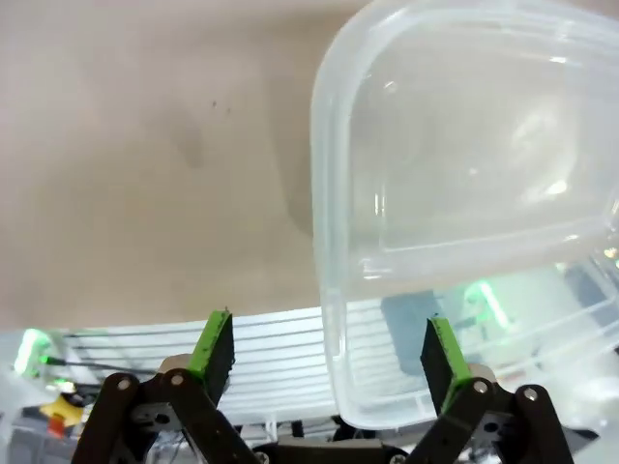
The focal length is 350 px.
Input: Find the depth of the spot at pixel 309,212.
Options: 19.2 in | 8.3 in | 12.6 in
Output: 8.3 in
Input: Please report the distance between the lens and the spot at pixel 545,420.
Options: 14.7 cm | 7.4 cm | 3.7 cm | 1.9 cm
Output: 7.4 cm
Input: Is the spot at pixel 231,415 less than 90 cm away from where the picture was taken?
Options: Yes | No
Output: Yes
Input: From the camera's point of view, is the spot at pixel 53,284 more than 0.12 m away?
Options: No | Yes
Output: Yes
